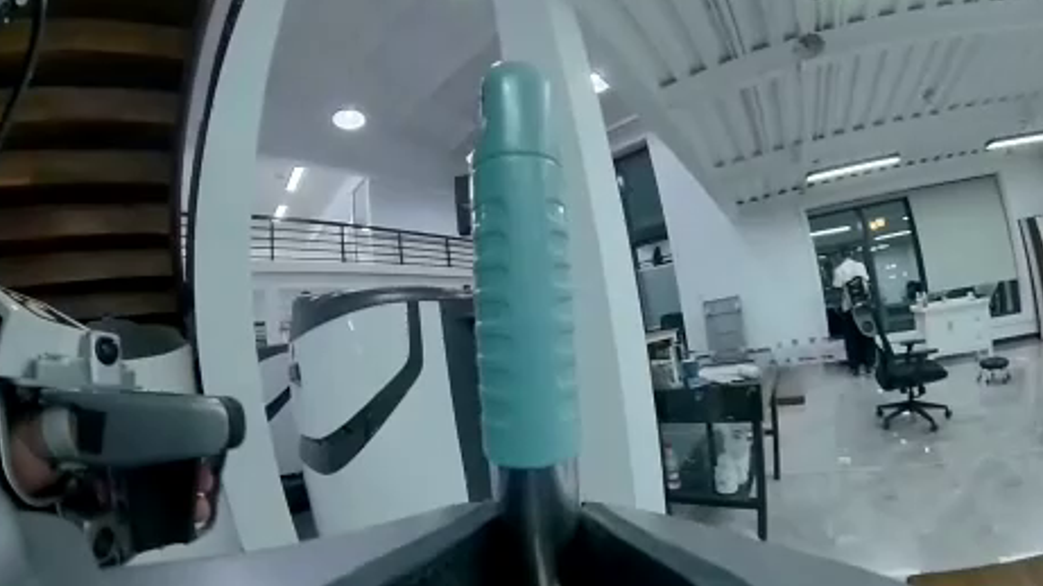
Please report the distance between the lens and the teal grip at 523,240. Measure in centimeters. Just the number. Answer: 8.4
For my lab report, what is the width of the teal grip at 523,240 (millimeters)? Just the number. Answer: 24
